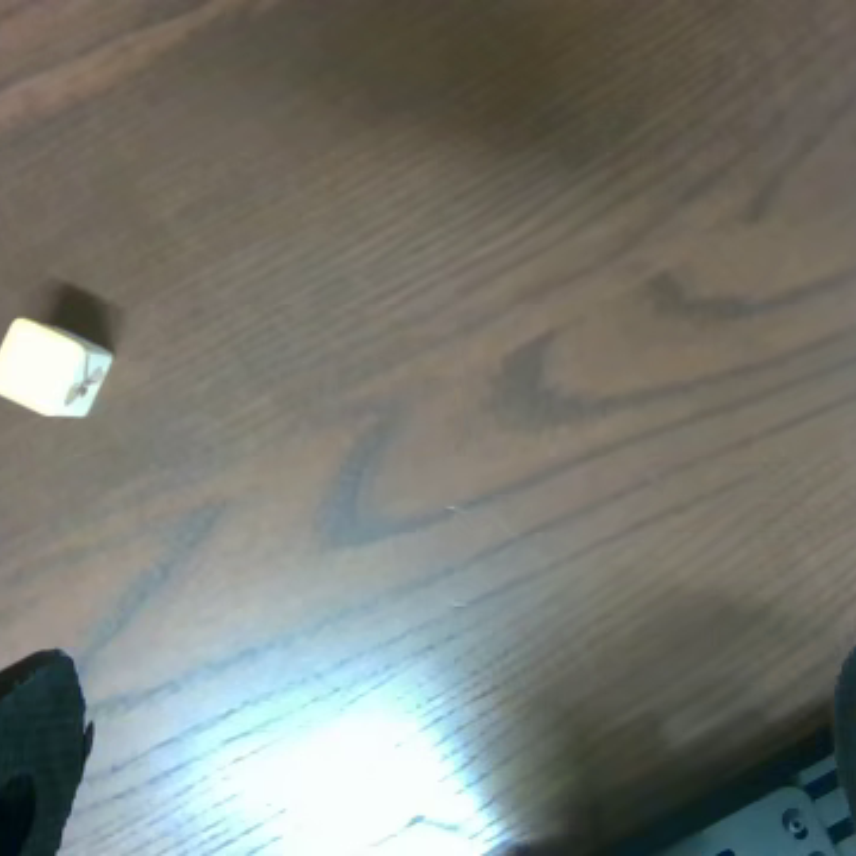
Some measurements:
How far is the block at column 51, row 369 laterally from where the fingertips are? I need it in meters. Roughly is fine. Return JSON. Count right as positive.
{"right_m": -0.15}

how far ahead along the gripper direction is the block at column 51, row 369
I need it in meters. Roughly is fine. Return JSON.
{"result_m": 0.21}

